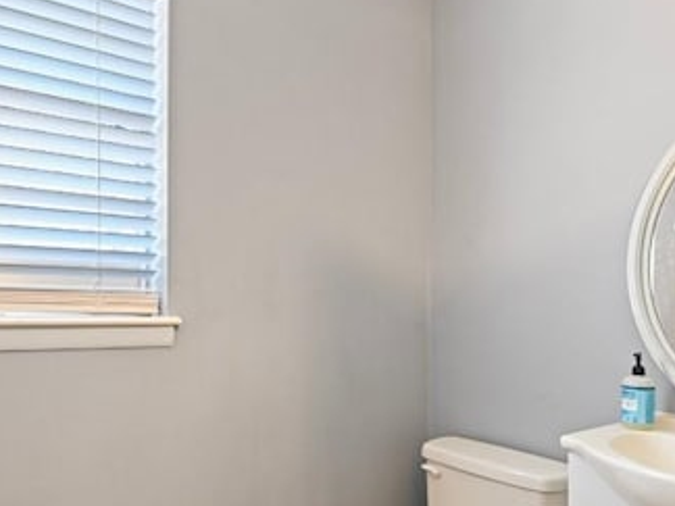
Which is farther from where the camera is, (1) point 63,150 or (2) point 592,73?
(2) point 592,73

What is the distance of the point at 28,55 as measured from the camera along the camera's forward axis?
57.6 inches

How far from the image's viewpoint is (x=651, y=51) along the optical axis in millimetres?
1747

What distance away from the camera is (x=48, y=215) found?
1.47m

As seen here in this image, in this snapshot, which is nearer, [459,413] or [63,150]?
[63,150]

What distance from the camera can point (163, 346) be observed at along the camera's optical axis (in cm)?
156

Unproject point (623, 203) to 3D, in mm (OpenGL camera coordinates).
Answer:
(740, 122, -1759)

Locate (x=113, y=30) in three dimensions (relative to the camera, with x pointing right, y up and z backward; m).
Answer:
(-0.56, 0.55, -1.60)

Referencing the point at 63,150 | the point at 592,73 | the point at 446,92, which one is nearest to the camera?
the point at 63,150

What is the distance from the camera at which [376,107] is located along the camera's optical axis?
2.11m

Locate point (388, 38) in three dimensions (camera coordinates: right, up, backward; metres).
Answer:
(0.15, 0.68, -2.16)

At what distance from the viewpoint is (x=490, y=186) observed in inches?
81.4

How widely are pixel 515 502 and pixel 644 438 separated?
363mm

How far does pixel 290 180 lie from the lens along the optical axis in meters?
1.87

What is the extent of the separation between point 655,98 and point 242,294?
1.17m

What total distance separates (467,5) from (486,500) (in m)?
1.54

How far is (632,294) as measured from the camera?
65.3 inches

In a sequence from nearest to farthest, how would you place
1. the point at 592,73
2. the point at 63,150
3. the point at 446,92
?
1. the point at 63,150
2. the point at 592,73
3. the point at 446,92

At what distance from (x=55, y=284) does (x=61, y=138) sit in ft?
1.15

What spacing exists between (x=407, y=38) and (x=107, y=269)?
50.5 inches

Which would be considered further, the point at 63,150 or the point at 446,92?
the point at 446,92

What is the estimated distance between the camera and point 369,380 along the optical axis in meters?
2.02

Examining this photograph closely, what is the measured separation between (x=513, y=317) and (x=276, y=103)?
0.95m
